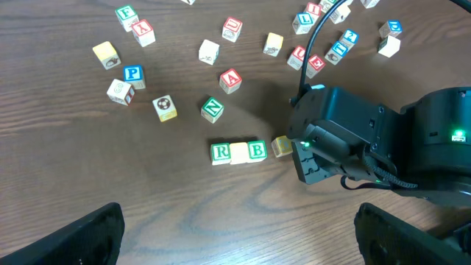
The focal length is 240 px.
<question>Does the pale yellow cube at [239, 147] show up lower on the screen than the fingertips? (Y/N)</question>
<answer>N.</answer>
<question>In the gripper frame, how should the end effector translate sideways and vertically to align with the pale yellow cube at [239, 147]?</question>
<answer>0.3 centimetres to the right, then 12.0 centimetres down.</answer>
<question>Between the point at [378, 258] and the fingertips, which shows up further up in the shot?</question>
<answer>The fingertips.</answer>
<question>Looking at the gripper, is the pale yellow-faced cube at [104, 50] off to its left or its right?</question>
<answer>Left.</answer>
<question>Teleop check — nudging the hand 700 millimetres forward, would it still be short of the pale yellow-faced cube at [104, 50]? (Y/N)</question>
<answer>N.</answer>
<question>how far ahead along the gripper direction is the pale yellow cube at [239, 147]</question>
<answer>Approx. 26.6 centimetres.</answer>
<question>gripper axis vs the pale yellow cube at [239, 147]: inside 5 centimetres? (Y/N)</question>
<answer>N.</answer>
